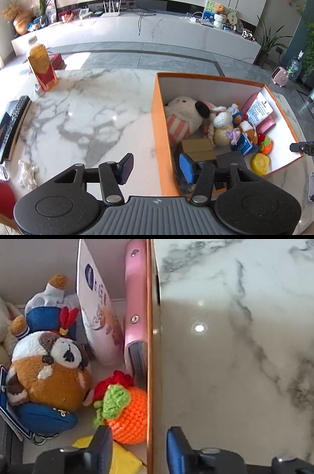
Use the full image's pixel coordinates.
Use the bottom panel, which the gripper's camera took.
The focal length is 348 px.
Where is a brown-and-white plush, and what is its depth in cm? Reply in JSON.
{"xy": [49, 369], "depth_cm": 22.6}
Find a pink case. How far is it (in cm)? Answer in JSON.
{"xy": [135, 300], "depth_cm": 22.7}
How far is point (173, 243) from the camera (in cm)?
36.6
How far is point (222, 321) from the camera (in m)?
0.306
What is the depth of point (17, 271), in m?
0.282
